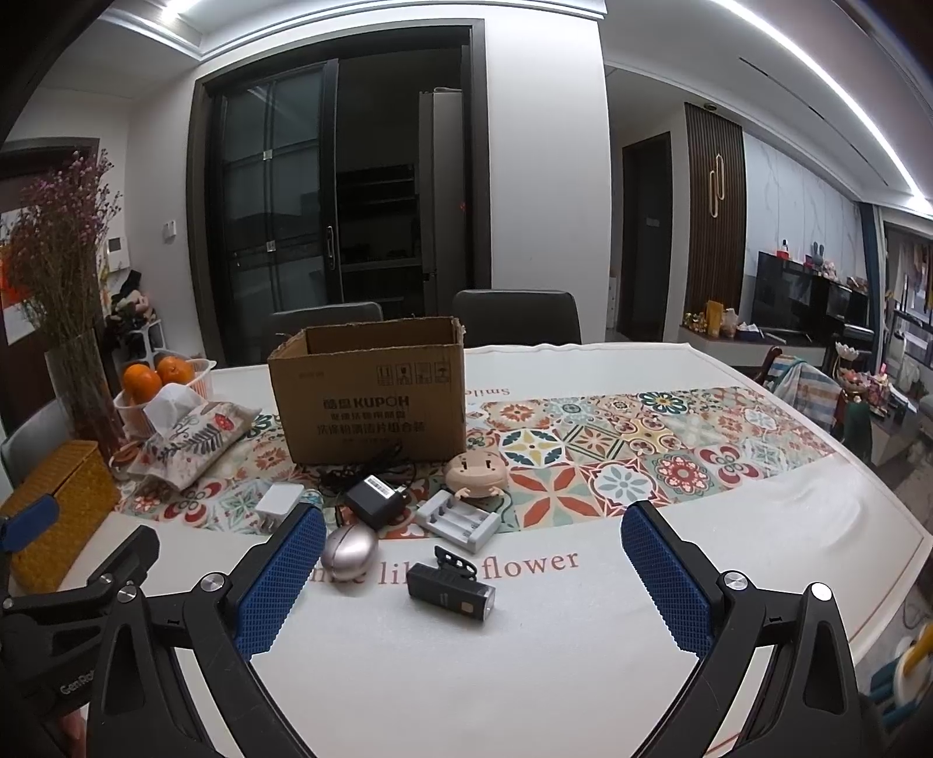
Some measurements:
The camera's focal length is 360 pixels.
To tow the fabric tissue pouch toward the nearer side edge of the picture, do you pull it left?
yes
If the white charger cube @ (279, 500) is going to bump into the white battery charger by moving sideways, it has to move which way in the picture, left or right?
right
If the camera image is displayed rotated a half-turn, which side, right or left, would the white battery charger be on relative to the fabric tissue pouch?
left
